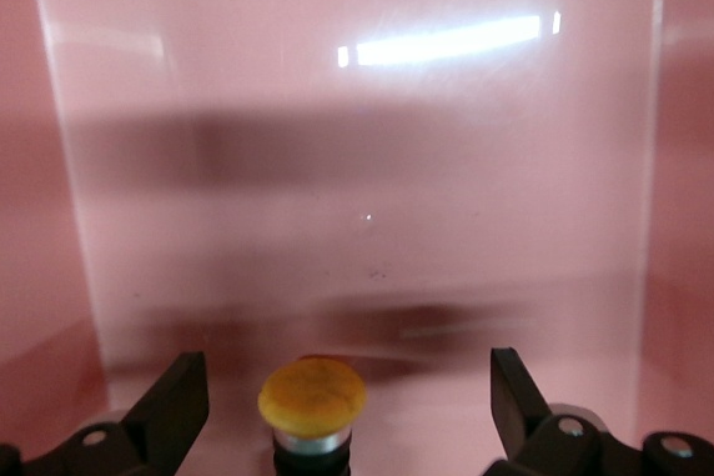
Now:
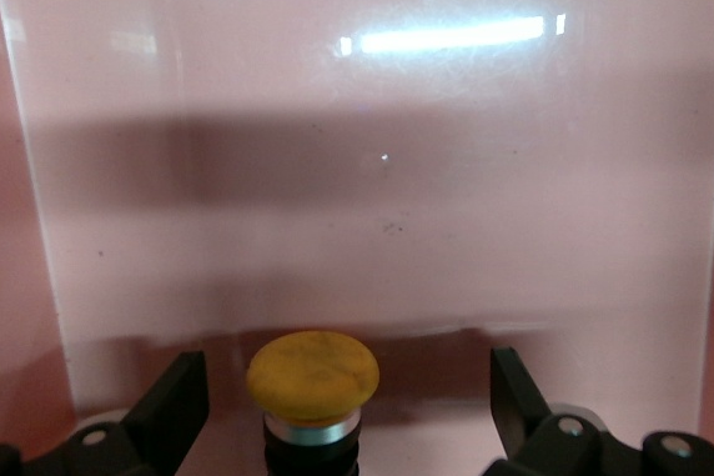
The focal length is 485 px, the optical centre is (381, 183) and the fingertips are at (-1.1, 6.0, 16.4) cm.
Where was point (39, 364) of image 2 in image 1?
[73, 332]
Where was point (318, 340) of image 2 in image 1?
[317, 368]
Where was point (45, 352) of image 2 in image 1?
[79, 321]
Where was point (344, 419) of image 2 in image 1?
[338, 432]
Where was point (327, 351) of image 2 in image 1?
[324, 377]
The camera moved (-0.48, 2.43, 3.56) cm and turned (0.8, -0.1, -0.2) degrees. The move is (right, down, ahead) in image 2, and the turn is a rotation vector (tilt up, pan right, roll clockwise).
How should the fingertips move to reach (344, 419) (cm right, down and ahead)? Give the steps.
Same point in image 1: (338, 432)
Lens distortion: small
Corrected for the turn = (338, 432) rotated by (-0.8, 0.1, 0.2) degrees = (338, 440)
Disparity in y = 440 - 419 = 21 px
Pixels from centre = 440 - 183 = 257 px
Depth = (focal length * move down - pixels from centre * move ahead) / disparity = (485 * 2.43 - 257 * 3.56) / 21 = (1178.55 - 914.92) / 21 = 263.63 / 21 = 12.6 cm
Right of the camera = (x - centre x) * depth / focal length = (344 - 381) * 12.6 / 485 = -1.0 cm
Down from the camera = (y - centre y) * depth / focal length = (419 - 183) * 12.6 / 485 = 6.1 cm
Offset = (right, down, depth) - fingertips = (-1.0, 6.1, 12.6) - (-1.1, 6.0, 16.4) = (0.1, 0.1, -3.8) cm
Between the fingers? maybe
